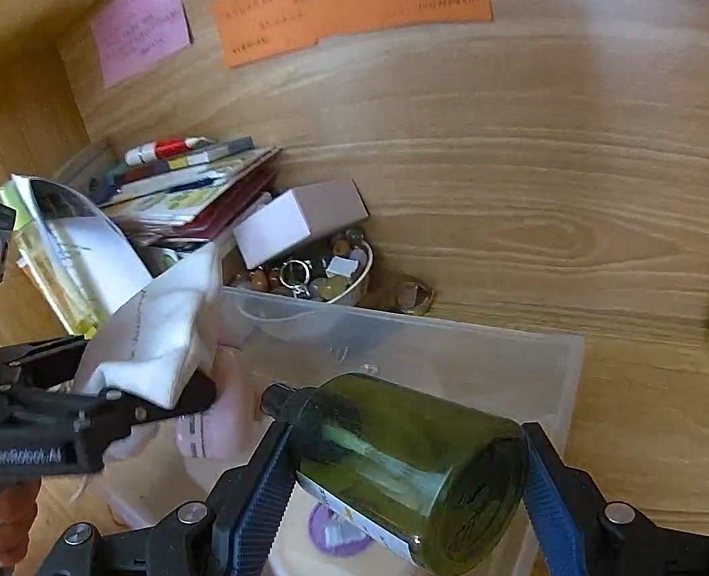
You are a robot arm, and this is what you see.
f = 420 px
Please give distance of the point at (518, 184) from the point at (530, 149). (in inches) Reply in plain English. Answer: That's roughly 1.1 inches.
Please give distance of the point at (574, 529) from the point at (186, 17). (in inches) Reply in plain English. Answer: That's roughly 15.7 inches.
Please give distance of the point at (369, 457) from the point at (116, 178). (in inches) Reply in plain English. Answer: That's roughly 15.6 inches.
